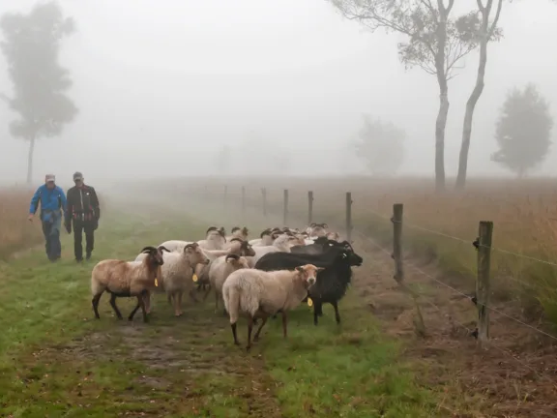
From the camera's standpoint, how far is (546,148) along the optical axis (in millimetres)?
60001

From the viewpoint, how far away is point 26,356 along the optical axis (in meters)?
7.25

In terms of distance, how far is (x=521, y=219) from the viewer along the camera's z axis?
11.7 m

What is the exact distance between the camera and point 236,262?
960 centimetres

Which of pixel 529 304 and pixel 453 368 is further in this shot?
pixel 529 304

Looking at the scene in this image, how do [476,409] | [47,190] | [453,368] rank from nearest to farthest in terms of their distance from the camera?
1. [476,409]
2. [453,368]
3. [47,190]

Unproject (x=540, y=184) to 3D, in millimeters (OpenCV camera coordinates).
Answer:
(16441, -1548, 31756)

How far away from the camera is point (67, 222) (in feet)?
48.3

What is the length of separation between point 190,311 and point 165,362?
2989 mm

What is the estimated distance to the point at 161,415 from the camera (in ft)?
17.8

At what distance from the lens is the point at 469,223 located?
13678 millimetres

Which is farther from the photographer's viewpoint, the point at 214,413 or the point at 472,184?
the point at 472,184

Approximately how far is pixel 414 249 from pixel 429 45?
15536 mm

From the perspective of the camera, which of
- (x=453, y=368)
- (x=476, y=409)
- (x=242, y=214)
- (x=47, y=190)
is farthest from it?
(x=242, y=214)

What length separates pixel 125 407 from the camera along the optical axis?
5.59m

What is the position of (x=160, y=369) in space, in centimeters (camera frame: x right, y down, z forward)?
(-154, 209, 688)

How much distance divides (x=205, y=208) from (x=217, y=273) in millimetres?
26452

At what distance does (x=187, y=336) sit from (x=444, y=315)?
14.3ft

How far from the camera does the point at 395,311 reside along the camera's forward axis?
9.56 m

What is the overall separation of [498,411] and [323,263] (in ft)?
16.7

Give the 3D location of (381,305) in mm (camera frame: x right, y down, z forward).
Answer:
(2014, 1882, 10048)

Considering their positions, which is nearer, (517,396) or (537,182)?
(517,396)

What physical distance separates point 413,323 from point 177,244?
595cm
